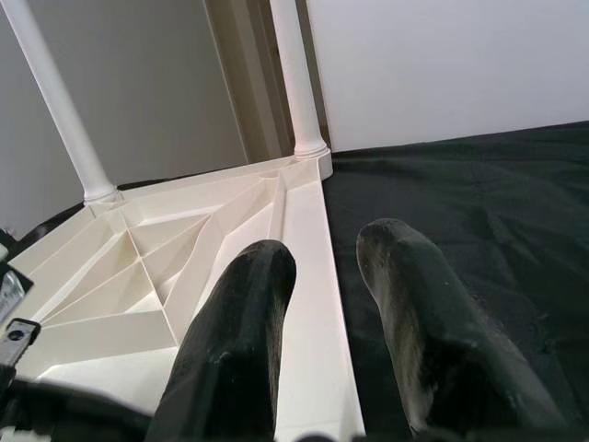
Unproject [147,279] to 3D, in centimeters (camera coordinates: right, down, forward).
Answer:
(-15.0, 6.4, 37.4)

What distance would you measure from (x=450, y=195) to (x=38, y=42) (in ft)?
1.99

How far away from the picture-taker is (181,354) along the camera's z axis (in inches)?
2.50

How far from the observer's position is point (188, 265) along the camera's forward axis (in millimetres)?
339

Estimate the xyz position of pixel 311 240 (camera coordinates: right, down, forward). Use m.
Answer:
(0.017, 0.026, 0.390)

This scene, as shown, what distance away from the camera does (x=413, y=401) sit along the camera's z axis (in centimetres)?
6.8

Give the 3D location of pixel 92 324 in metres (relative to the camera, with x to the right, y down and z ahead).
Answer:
(-0.152, 0.082, 0.275)

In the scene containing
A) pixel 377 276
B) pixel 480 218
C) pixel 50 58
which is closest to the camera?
pixel 377 276

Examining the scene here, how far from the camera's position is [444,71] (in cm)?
53.7

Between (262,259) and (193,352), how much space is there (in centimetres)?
2.5

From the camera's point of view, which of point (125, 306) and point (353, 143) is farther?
point (353, 143)

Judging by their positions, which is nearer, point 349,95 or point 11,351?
point 11,351

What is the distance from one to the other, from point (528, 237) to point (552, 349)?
154 millimetres

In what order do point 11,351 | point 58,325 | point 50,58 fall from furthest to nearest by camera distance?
1. point 50,58
2. point 58,325
3. point 11,351

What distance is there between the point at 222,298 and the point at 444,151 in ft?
1.88

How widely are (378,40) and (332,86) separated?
0.303 feet

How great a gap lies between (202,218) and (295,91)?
0.753ft

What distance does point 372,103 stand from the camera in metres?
0.58

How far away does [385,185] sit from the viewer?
0.53m

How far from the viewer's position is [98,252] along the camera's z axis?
0.48m

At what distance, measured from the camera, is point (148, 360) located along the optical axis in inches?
10.82

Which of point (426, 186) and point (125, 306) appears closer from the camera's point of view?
point (125, 306)

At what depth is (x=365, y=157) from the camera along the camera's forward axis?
60.9cm
